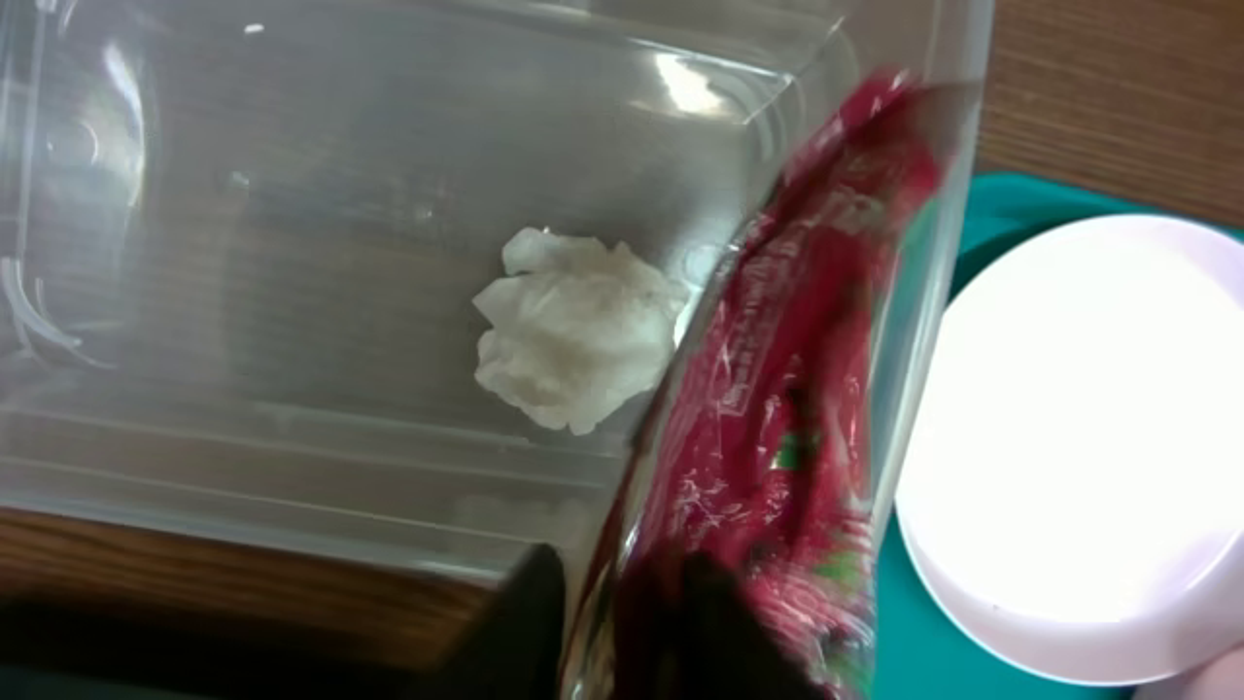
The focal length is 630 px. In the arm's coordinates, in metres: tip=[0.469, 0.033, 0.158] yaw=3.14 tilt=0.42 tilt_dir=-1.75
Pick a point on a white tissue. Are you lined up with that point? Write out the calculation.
White tissue: at (576, 347)
Going straight down, the gripper lands at: (591, 431)
Gap right in the picture ≈ -0.006 m
Gap up in the picture ≈ 0.030 m
Picture right, in the arm's axes = (cos(yaw), sin(yaw)) = (cos(3.14), sin(3.14)) = (-1.000, 0.002)
Picture up, in the arm's axes = (-sin(yaw), cos(yaw)) = (-0.002, -1.000)
Move = gap right × picture right + gap up × picture up = -0.006 × (-1.000, 0.002) + 0.030 × (-0.002, -1.000) = (0.006, -0.030) m
Target = tip + move = (0.469, 0.033) + (0.006, -0.030) = (0.475, 0.003) m
Length of the move = √(0.006² + (-0.030)²) = 0.031 m
Lined up (within 0.02 m)? 0.031 ≥ 0.02, so no
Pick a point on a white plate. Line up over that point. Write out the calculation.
White plate: at (1073, 483)
Going straight down, the gripper lands at: (591, 431)
Gap right in the picture ≈ 0.206 m
Gap up in the picture ≈ -0.028 m
Picture right, in the arm's axes = (cos(yaw), sin(yaw)) = (cos(3.14), sin(3.14)) = (-1.000, 0.002)
Picture up, in the arm's axes = (-sin(yaw), cos(yaw)) = (-0.002, -1.000)
Move = gap right × picture right + gap up × picture up = 0.206 × (-1.000, 0.002) + (-0.028) × (-0.002, -1.000) = (-0.206, 0.028) m
Target = tip + move = (0.469, 0.033) + (-0.206, 0.028) = (0.263, 0.061) m
Length of the move = √((-0.206)² + 0.028²) = 0.208 m
Lined up before moving (within 0.02 m)? 0.208 ≥ 0.02, so no
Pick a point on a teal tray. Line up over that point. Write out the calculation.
Teal tray: at (935, 664)
Going straight down, the gripper lands at: (591, 431)
Gap right in the picture ≈ 0.150 m
Gap up in the picture ≈ -0.108 m
Picture right, in the arm's axes = (cos(yaw), sin(yaw)) = (cos(3.14), sin(3.14)) = (-1.000, 0.002)
Picture up, in the arm's axes = (-sin(yaw), cos(yaw)) = (-0.002, -1.000)
Move = gap right × picture right + gap up × picture up = 0.150 × (-1.000, 0.002) + (-0.108) × (-0.002, -1.000) = (-0.150, 0.108) m
Target = tip + move = (0.469, 0.033) + (-0.150, 0.108) = (0.319, 0.141) m
Length of the move = √((-0.150)² + 0.108²) = 0.185 m
Lined up before moving (within 0.02 m)? 0.185 ≥ 0.02, so no
